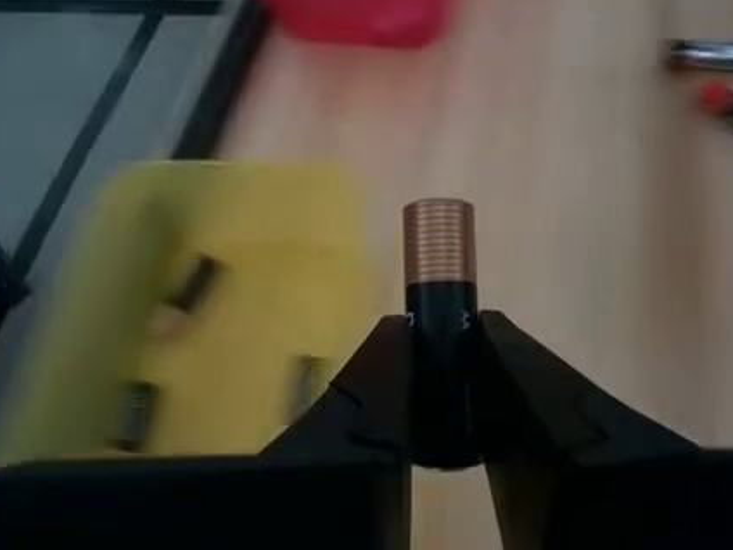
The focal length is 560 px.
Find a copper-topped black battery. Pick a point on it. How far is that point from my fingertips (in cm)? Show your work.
Where the fingertips would meet: pixel (449, 341), depth ≈ 11.0 cm
Copper-topped black battery: pixel (438, 220), depth ≈ 10.1 cm
Ahead = object depth - fingertip depth = 10.1 - 11.0 = -0.9 cm
Right of the fingertips ≈ -0.3 cm
Down from the fingertips ≈ -2.3 cm
Straight-line distance = √(ahead² + right² + down²) = √((-0.9)² + (-0.3)² + (-2.3)²) = 2.5 cm
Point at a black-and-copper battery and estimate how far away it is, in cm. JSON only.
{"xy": [718, 56], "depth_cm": 28.6}
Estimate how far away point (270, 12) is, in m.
0.379
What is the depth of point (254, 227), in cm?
29.0
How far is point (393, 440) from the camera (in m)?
0.061
